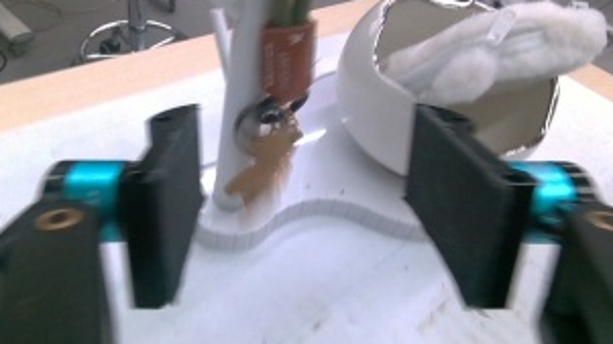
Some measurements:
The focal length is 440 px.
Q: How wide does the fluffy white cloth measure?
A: 3.5 cm.
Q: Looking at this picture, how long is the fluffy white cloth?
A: 10.9 cm.
